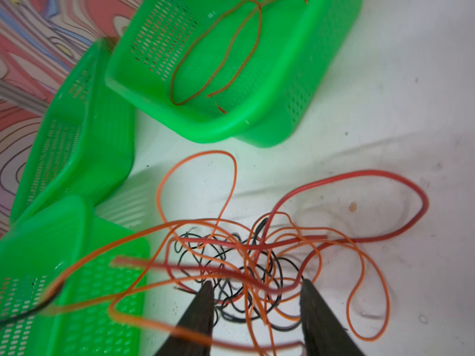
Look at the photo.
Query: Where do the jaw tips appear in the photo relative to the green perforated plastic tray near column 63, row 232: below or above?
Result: In the photo, the jaw tips are below the green perforated plastic tray near column 63, row 232.
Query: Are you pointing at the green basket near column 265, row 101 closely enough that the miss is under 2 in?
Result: no
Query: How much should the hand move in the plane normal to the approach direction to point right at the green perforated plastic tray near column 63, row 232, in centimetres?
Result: The sideways and vertical offset from the gripper's axis to the green perforated plastic tray near column 63, row 232 is 29.3 cm to the left and 12.6 cm down.
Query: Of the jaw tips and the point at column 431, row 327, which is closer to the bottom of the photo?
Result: The point at column 431, row 327 is nearer the bottom of the photo than the jaw tips.
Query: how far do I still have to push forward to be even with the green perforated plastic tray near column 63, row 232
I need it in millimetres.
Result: The forward offset of the green perforated plastic tray near column 63, row 232 from the gripper's fingertips along the gripper's pointing direction is 183 mm.
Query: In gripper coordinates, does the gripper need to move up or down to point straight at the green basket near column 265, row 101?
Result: To aim directly at the green basket near column 265, row 101, the end effector must shift, in its own frame, up.
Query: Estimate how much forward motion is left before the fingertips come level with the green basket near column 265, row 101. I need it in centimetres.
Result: The gripper's remaining advance to be level with the green basket near column 265, row 101 is 7.1 cm.
